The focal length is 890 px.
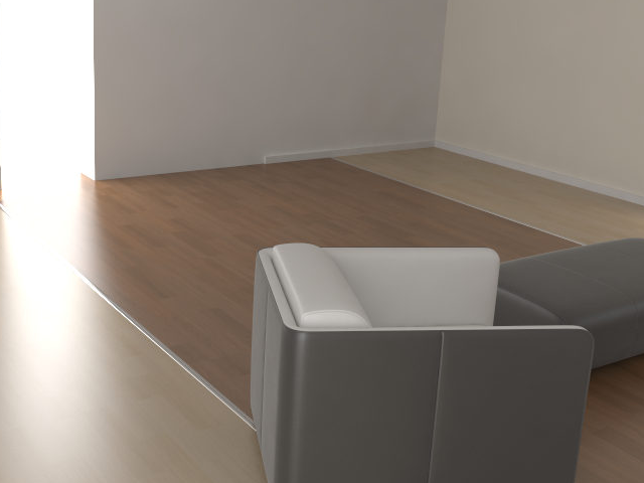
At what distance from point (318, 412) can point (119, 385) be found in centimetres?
123

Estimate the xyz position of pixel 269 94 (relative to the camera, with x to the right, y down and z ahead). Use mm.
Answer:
(-433, -1209, 7258)

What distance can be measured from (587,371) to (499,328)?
1.02ft

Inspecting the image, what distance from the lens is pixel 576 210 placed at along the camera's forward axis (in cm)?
652

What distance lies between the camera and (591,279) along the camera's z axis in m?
4.04

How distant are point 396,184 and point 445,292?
3.70 m

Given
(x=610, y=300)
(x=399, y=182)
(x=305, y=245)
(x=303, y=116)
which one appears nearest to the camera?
(x=305, y=245)

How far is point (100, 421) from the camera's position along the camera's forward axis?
3.25 metres

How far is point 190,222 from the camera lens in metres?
5.68

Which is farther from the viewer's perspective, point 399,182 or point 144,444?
point 399,182

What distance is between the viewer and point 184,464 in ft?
9.93

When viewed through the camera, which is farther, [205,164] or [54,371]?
[205,164]

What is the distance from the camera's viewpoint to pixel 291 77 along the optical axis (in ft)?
24.1

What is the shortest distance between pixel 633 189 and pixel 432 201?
1.55 meters

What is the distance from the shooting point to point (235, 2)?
6841mm

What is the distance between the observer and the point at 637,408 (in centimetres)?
366

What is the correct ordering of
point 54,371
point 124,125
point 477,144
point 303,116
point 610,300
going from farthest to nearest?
point 477,144 → point 303,116 → point 124,125 → point 610,300 → point 54,371

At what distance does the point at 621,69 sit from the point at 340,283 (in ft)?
15.6

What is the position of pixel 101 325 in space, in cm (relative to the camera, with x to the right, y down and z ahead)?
(-102, 39, 406)

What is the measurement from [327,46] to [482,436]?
207 inches

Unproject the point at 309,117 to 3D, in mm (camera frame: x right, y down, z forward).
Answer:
(-108, -1058, 7563)

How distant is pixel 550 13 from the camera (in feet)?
23.6

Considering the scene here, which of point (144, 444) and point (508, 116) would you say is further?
point (508, 116)
